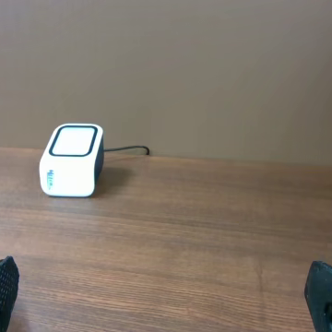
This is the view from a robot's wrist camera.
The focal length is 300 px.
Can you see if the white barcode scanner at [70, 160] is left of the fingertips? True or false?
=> true
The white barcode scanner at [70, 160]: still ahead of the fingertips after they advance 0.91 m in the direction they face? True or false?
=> false
